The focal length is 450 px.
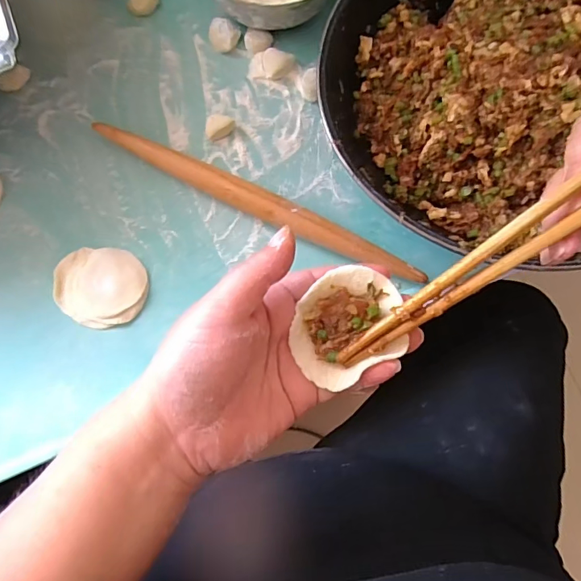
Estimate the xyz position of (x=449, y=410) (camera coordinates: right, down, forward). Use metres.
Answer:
(0.149, 0.113, 0.418)

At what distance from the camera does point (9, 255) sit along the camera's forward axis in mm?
395

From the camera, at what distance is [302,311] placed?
0.231 metres

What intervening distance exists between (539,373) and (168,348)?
0.390 m

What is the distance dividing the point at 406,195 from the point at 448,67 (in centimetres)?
10.8

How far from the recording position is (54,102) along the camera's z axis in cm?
43.7

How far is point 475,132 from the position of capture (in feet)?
1.152

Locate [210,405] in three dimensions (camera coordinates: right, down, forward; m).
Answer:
(-0.035, 0.050, 0.194)

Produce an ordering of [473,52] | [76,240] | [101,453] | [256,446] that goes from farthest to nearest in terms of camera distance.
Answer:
[76,240], [473,52], [256,446], [101,453]

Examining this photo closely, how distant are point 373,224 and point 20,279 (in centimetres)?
31.7

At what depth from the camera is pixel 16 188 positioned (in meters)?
0.413

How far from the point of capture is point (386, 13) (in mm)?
403

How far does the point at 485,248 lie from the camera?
0.205m

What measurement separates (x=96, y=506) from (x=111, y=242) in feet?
0.852

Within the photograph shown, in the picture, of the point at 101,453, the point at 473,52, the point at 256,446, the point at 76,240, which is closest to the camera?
the point at 101,453

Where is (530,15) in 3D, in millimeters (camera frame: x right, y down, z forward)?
(197, -227, 366)

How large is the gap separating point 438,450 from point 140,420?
11.58 inches

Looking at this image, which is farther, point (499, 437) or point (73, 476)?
point (499, 437)

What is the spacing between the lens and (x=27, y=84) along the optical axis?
43.6 cm

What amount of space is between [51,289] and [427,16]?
0.430m

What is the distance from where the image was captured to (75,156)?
0.421 meters
